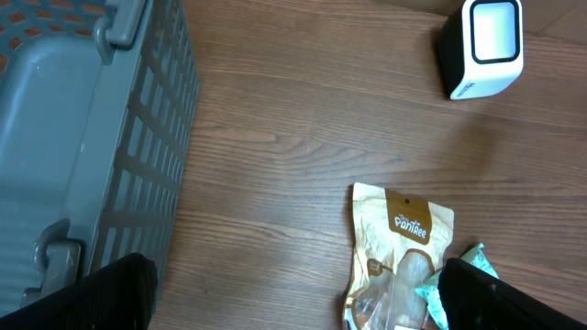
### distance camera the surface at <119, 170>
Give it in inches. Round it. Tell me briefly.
I'd say 7 inches.

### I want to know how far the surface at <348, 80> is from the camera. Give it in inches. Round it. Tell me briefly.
Roughly 18 inches from the viewpoint.

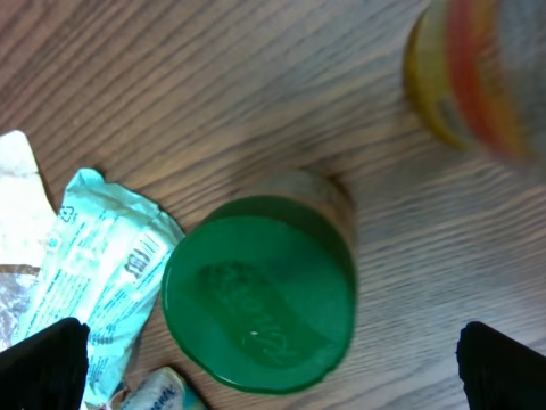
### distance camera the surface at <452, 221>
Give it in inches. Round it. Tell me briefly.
I'd say 7 inches.

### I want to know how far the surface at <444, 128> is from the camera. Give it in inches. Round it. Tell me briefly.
Roughly 5 inches from the viewpoint.

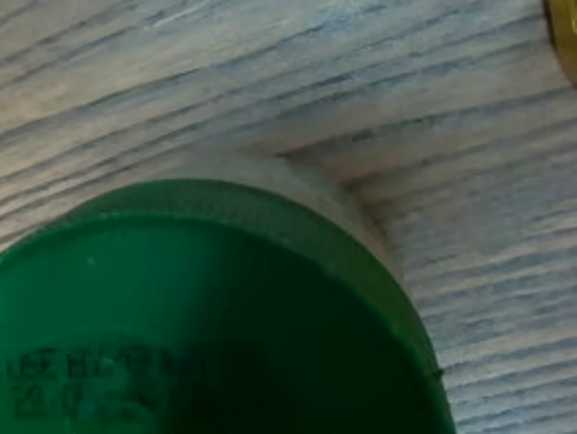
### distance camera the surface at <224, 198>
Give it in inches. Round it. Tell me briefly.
I'd say 3 inches.

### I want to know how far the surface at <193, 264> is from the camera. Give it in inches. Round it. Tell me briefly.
Roughly 3 inches from the viewpoint.

